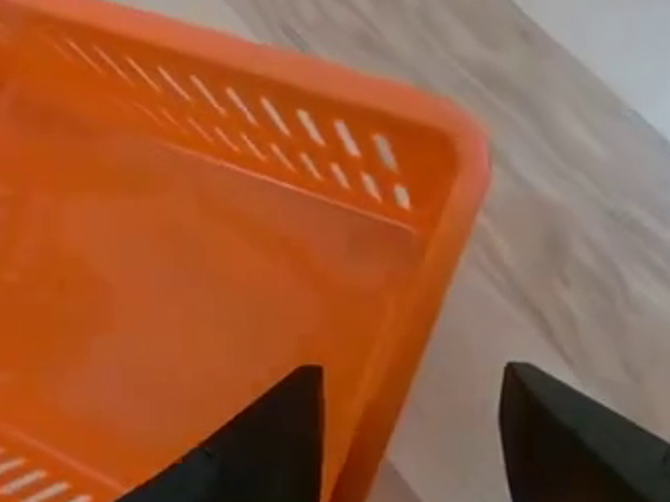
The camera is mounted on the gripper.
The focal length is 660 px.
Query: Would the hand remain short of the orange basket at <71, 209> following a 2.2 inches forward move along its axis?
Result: Yes.
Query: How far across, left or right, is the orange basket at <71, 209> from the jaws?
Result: Left 3.5 inches.
